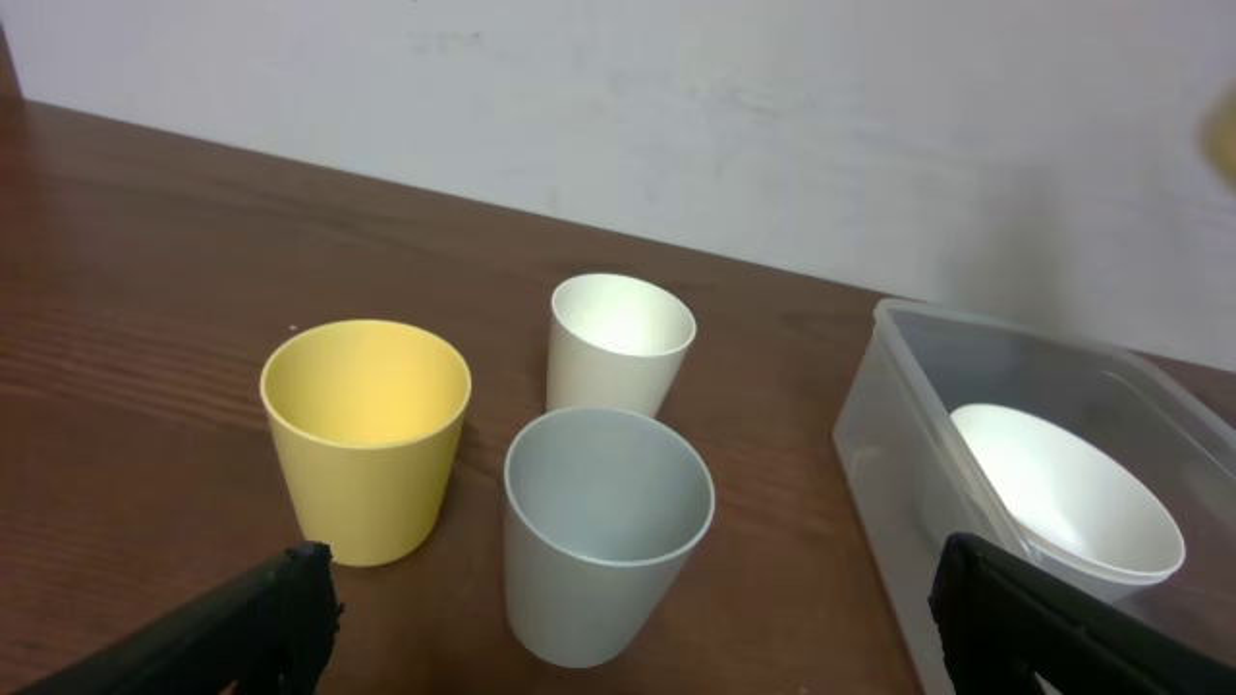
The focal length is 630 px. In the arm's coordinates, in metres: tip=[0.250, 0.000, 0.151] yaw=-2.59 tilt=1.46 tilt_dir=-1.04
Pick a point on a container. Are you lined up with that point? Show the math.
Container: at (951, 360)
Spot straight below the gripper: below the image
Error right in the image: about 0.225 m
Error up in the image: about 0.255 m
Image right, in the arm's axes = (cos(yaw), sin(yaw)) = (cos(-2.59), sin(-2.59)) = (-0.852, -0.524)
Image up, in the arm's axes = (-sin(yaw), cos(yaw)) = (0.524, -0.852)
Move = error right * image right + error up * image up = 0.225 * (-0.852, -0.524) + 0.255 * (0.524, -0.852) = (-0.058, -0.335) m
New position = tip + move = (0.250, 0.000) + (-0.058, -0.335) = (0.192, -0.335) m
Length of the move = sqrt((-0.058)^2 + (-0.335)^2) = 0.340 m
Lined up (within 0.02 m)? 0.340 >= 0.02, so no
